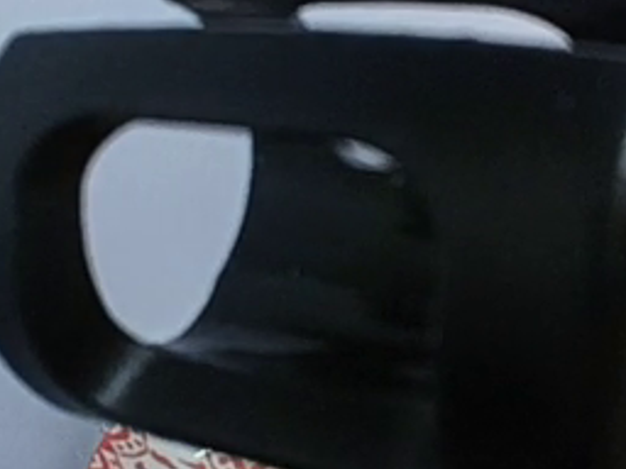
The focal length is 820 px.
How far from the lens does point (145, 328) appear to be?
0.525 meters

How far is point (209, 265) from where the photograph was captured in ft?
1.657

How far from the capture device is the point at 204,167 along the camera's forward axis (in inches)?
18.85

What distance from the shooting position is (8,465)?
38.9 centimetres
